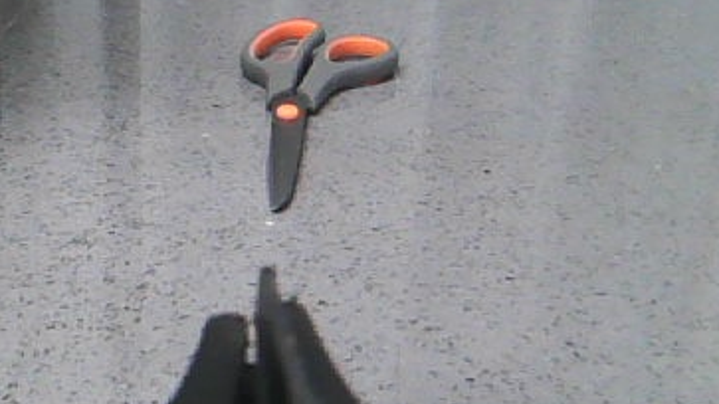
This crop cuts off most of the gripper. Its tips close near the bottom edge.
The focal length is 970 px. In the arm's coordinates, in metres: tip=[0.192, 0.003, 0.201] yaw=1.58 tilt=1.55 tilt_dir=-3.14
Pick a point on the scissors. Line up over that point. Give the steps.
Scissors: at (300, 90)
Where the gripper would land: below the image
Gap right in the image ≈ 0.022 m
Gap up in the image ≈ 0.331 m
Image right, in the arm's axes = (cos(yaw), sin(yaw)) = (cos(1.58), sin(1.58)) = (-0.009, 1.000)
Image up, in the arm's axes = (-sin(yaw), cos(yaw)) = (-1.000, -0.009)
Move = gap right × image right + gap up × image up = 0.022 × (-0.009, 1.000) + 0.331 × (-1.000, -0.009) = (-0.331, 0.019) m
Goal = tip + move = (0.192, 0.003) + (-0.331, 0.019) = (-0.139, 0.022) m
Length of the move = √((-0.331)² + 0.019²) = 0.332 m
Lined up already (within 0.02 m)? 0.332 ≥ 0.02, so no
